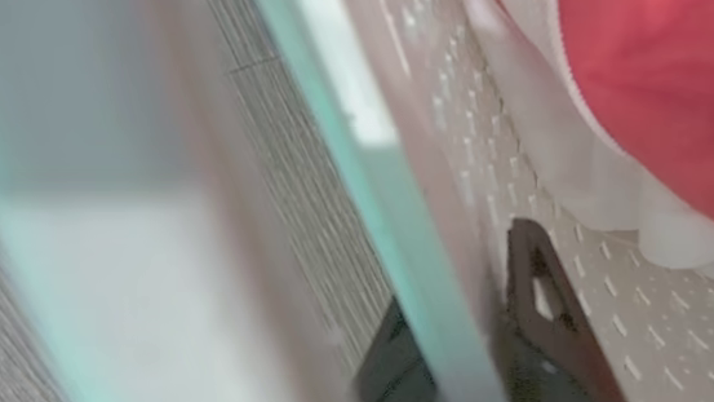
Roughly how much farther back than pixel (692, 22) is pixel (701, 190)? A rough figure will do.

20 mm

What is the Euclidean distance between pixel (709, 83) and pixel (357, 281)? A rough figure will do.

190 mm

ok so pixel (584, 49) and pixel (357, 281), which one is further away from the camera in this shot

pixel (357, 281)

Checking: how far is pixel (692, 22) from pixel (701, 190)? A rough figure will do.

46 mm

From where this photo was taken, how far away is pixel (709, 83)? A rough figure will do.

142 mm

